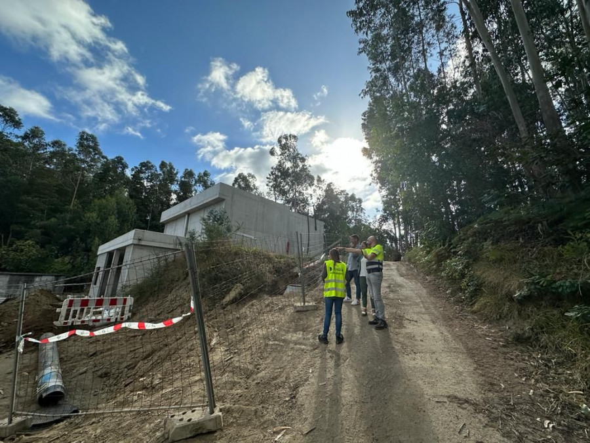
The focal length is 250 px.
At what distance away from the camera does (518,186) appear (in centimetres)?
810

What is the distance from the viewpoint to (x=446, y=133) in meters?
9.91

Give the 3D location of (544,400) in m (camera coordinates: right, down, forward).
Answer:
(2.63, 1.89, 2.65)

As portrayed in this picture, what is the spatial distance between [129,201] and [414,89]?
3759cm

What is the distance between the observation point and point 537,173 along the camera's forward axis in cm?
652

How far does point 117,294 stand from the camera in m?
10.9

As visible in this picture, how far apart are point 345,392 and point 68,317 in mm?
10738

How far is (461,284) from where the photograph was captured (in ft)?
21.7

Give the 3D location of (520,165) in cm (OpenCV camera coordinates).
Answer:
(620, -155, 691)

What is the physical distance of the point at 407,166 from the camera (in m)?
10.2

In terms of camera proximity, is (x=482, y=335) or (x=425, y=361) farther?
(x=482, y=335)

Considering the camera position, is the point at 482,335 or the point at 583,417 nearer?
the point at 583,417

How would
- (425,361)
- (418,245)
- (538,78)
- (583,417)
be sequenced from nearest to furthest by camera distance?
(583,417) < (425,361) < (538,78) < (418,245)

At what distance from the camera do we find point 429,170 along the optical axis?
995 cm

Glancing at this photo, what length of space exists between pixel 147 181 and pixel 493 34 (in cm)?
5068

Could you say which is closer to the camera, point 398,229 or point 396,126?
point 396,126

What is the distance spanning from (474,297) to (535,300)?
1.65m

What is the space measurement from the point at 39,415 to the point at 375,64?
74.9 feet

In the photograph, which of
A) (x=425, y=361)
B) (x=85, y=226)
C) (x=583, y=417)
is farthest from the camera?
(x=85, y=226)

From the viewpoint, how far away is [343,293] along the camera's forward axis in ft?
14.0

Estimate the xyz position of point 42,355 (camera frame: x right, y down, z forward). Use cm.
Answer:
(-636, 337, 633)

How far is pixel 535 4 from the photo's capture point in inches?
390

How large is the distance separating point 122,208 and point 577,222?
134 feet
